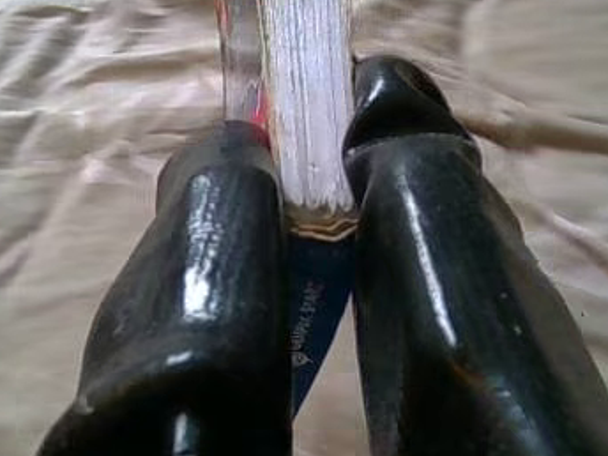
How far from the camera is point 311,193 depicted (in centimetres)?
7.8

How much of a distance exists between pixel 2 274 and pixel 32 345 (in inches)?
2.14

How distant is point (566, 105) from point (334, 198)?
1.212ft

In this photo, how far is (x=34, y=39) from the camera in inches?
20.14

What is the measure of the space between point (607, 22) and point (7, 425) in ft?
1.389

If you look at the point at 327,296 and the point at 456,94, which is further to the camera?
the point at 456,94

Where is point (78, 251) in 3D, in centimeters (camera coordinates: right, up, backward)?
(-13.5, -1.4, -41.6)

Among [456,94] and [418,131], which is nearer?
[418,131]

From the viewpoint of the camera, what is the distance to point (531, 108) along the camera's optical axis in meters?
0.413

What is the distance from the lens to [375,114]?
0.079m

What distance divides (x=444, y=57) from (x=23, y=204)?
28.3 centimetres

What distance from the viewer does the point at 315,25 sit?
0.081 m

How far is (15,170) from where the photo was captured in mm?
454

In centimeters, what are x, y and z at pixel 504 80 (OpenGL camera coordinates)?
(12.2, 9.0, -42.9)

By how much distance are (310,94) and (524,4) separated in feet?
1.398

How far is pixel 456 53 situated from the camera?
44.8 centimetres

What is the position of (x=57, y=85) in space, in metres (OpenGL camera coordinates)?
(-0.173, 0.099, -0.484)

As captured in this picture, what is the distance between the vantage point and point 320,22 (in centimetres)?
8.1

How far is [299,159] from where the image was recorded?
0.260 feet

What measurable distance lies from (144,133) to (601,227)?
0.277 m
